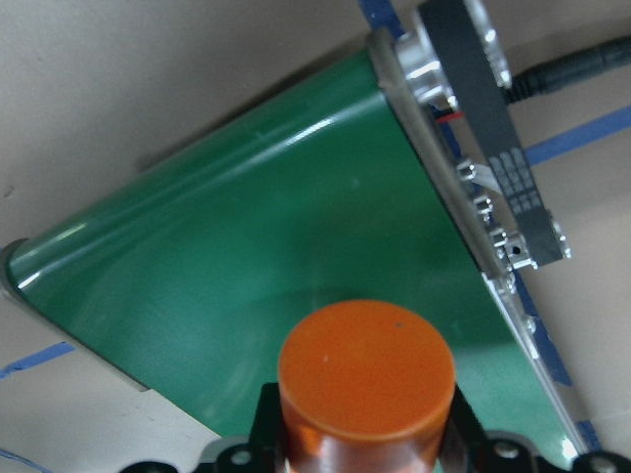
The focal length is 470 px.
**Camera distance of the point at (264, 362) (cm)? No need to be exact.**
19 centimeters

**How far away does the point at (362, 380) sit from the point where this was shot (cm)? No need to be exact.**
13 centimeters

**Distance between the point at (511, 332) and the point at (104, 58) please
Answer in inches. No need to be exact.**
7 inches

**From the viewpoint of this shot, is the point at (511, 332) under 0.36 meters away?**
yes

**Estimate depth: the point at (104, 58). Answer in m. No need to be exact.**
0.19 meters

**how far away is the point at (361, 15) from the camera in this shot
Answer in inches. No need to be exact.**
7 inches

